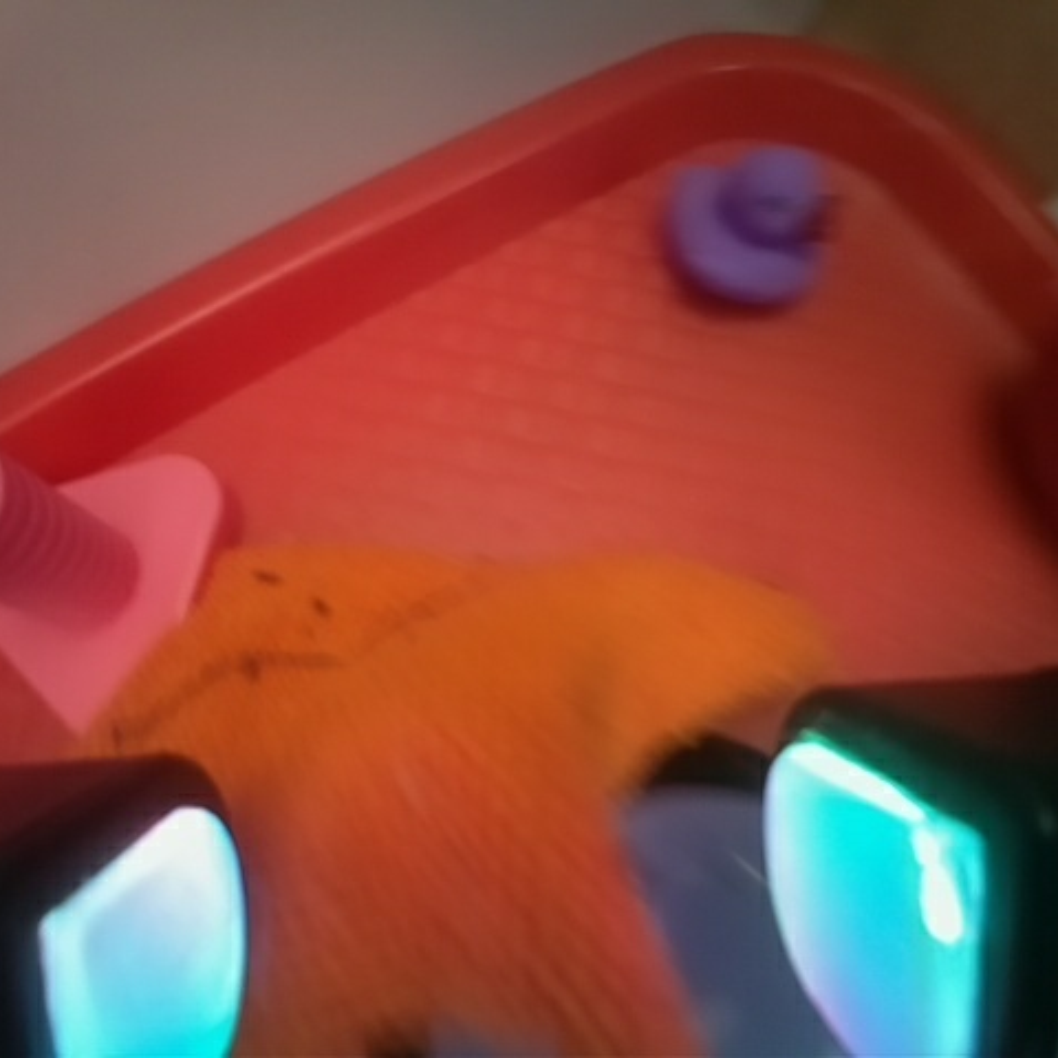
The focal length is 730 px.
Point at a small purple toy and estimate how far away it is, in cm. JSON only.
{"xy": [741, 221], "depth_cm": 14.1}
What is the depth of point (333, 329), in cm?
14.5
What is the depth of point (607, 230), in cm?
15.9
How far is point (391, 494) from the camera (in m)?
0.14
